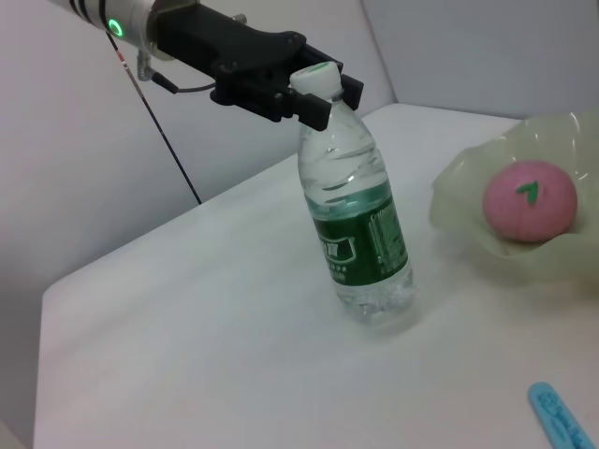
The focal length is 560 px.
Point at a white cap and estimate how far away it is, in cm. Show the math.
Location: (319, 79)
Endpoints: (296, 90), (340, 76)
Apparent span = √((340 - 296)² + (90 - 76)²) = 46 px
True span ≈ 3.0 cm
Distance = focal length · true span / apparent span = 560 · 3.0 / 46 = 36.5 cm
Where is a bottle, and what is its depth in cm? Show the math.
Location: (343, 178)
Endpoints: (313, 65), (381, 313)
Apparent span = √((381 - 313)² + (313 - 65)²) = 257 px
True span ≈ 18.6 cm
Distance = focal length · true span / apparent span = 560 · 18.6 / 257 = 40.5 cm
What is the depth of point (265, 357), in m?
0.454
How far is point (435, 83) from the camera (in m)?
0.778
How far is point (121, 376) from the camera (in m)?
0.514
